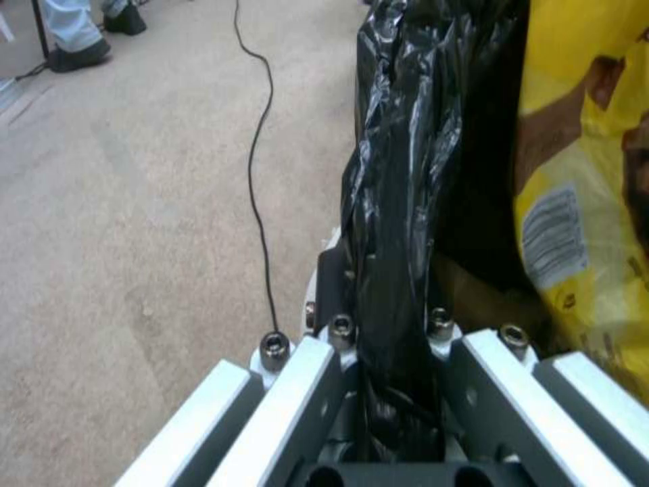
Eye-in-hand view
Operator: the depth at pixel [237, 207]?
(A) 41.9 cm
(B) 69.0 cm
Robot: B
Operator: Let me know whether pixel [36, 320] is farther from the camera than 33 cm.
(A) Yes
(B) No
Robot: A
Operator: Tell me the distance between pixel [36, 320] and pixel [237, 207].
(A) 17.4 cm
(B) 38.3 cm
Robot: B
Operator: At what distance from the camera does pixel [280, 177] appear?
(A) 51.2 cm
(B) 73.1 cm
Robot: B
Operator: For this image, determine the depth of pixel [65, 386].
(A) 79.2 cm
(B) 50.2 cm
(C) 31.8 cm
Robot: B
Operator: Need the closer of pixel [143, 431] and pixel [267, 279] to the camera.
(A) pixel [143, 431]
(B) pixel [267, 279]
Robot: A
